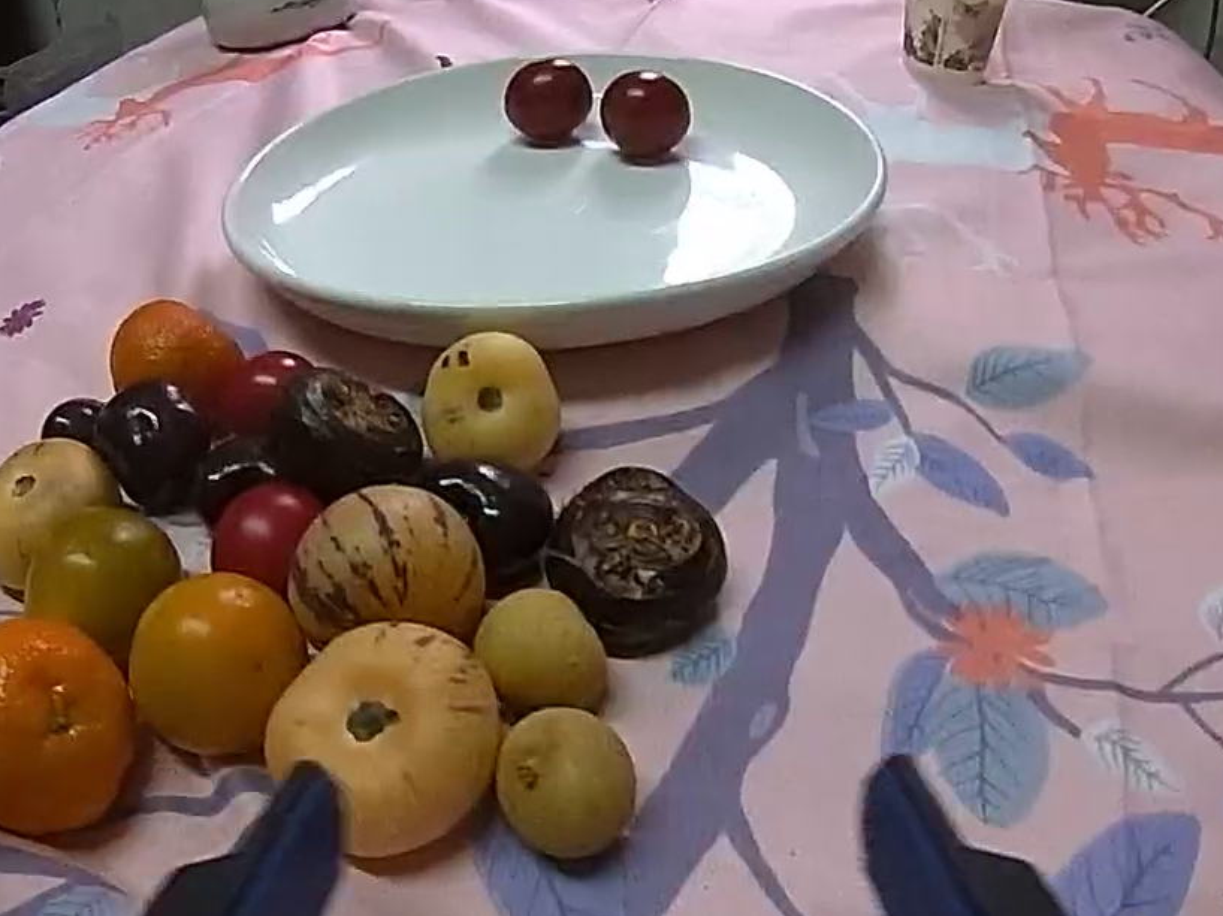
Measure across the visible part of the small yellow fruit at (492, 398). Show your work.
Physical size ≈ 3.5 cm
Endpoints: (424, 388), (559, 408)
Size in pixels = √((559 - 424)² + (408 - 388)²) = 136 px
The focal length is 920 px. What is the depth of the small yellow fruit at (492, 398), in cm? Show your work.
Distance = focal length · physical size / size in pixels = 920 · 3.5 / 136 = 23.7 cm
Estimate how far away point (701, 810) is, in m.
0.177
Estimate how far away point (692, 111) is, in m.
0.401
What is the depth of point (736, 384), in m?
0.275
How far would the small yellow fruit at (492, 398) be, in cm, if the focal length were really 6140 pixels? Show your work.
Distance = focal length · physical size / size in pixels = 6140 · 3.5 / 136 = 158.0 cm
